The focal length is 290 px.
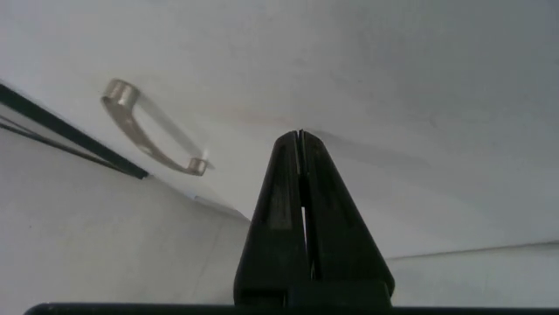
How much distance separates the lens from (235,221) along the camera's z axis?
816 millimetres
